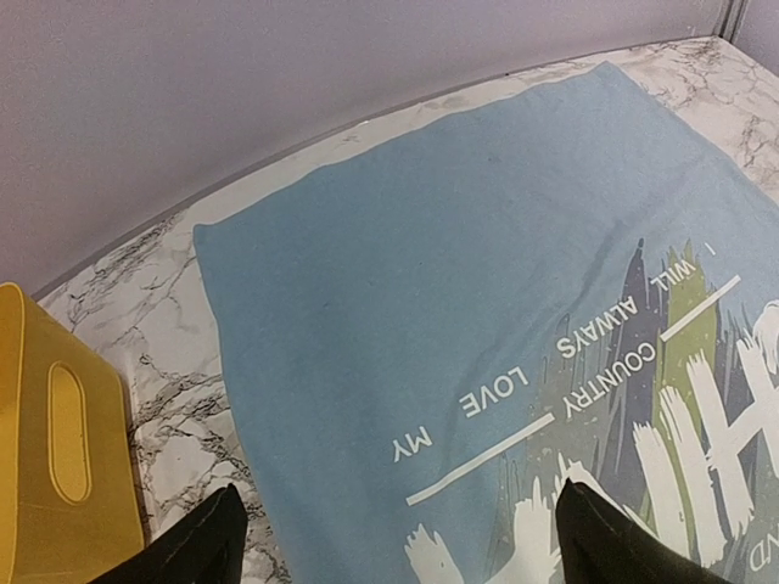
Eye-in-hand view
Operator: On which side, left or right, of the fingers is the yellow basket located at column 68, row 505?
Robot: left
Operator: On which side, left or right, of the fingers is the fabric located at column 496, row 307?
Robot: right
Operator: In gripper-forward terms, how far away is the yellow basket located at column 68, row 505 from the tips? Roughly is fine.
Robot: roughly 3 cm
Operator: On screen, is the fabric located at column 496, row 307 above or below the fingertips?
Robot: above
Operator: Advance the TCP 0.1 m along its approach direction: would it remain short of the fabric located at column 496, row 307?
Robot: yes
